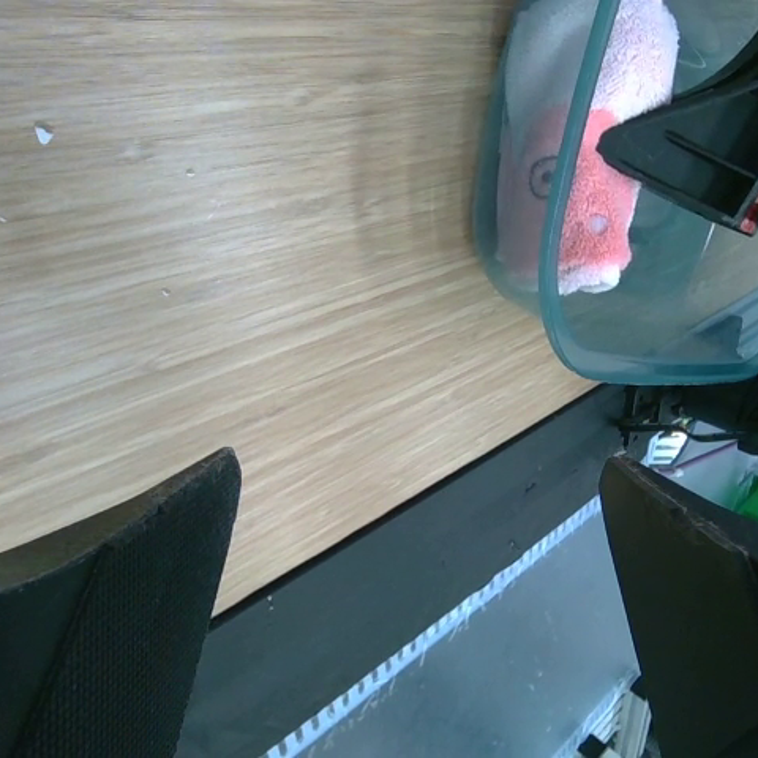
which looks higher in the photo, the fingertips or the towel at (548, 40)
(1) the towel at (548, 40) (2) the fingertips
(1) the towel at (548, 40)
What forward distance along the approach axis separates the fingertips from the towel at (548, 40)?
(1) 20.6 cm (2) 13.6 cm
(1) 20.6 cm
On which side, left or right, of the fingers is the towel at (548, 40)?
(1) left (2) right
(2) right
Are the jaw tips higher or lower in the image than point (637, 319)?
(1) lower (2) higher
(1) lower
